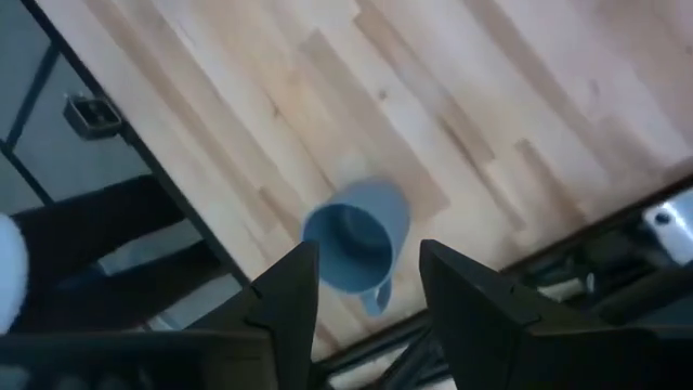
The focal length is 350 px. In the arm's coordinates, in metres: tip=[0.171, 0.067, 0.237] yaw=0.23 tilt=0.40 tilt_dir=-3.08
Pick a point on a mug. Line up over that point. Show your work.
Mug: pixel (357, 244)
Going straight down, the gripper lands at: (457, 143)
Error right in the image ≈ -0.093 m
Error up in the image ≈ -0.114 m
Image right, in the arm's axes = (cos(yaw), sin(yaw)) = (cos(0.23), sin(0.23)) = (0.974, 0.228)
Image up, in the arm's axes = (-sin(yaw), cos(yaw)) = (-0.228, 0.974)
Move = error right × image right + error up × image up = -0.093 × (0.974, 0.228) + (-0.114) × (-0.228, 0.974) = (-0.065, -0.132) m
Target = tip + move = (0.171, 0.067) + (-0.065, -0.132) = (0.106, -0.065) m
Length of the move = √((-0.065)² + (-0.132)²) = 0.147 m
Lined up to begin with (within 0.02 m)? 0.147 ≥ 0.02, so no
